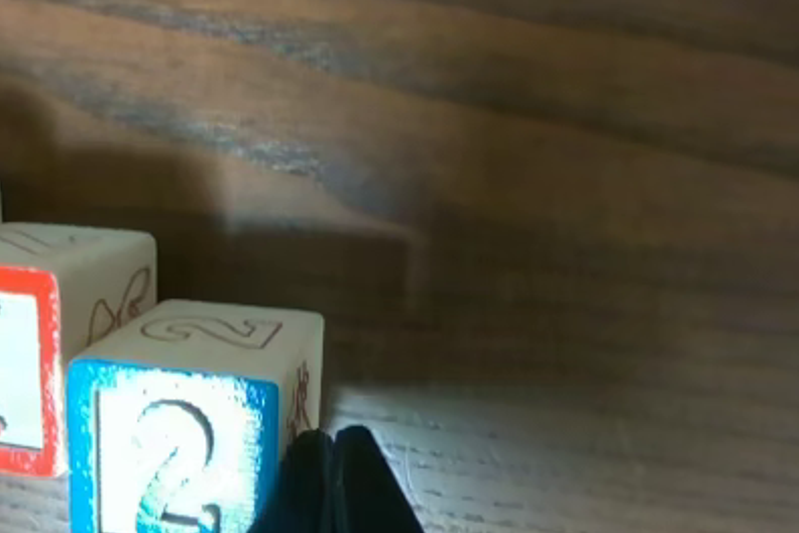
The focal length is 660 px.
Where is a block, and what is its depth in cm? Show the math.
Location: (194, 390)
Opposite edges: (69, 428), (287, 443)
Apparent size = √((287 - 69)² + (443 - 428)²) = 219 px
Real size ≈ 2.9 cm
Depth = focal length × real size / apparent size = 660 × 2.9 / 219 = 8.7 cm
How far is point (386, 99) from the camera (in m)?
0.103
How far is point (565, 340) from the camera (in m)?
0.104
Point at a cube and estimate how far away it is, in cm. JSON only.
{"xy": [1, 295], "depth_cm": 8.7}
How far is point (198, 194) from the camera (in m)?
0.111
